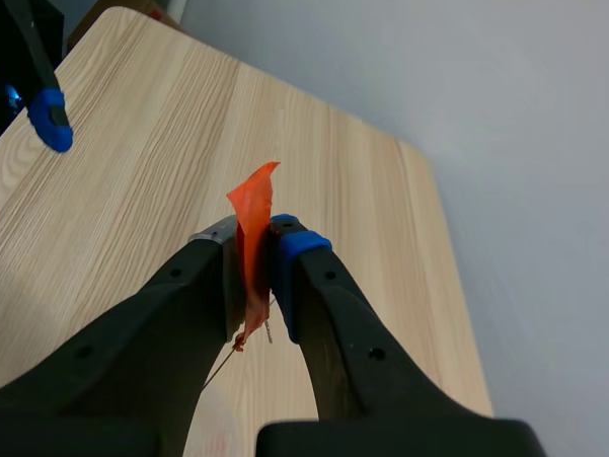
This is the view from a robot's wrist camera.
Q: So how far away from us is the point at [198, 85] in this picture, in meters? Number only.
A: 0.565
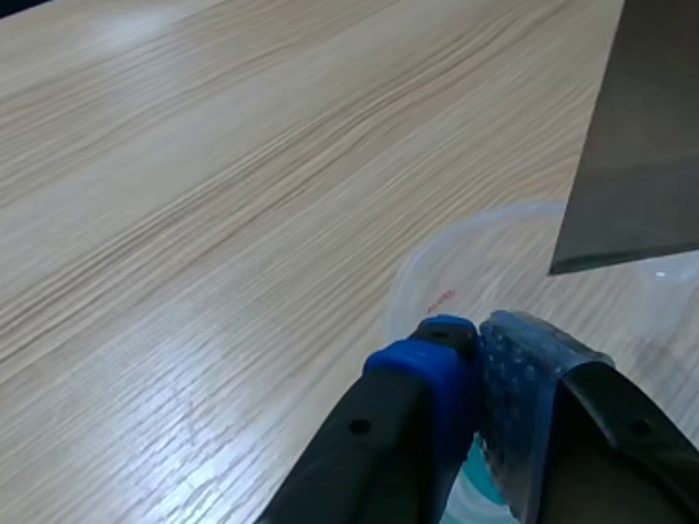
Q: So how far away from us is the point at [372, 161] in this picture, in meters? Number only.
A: 0.356
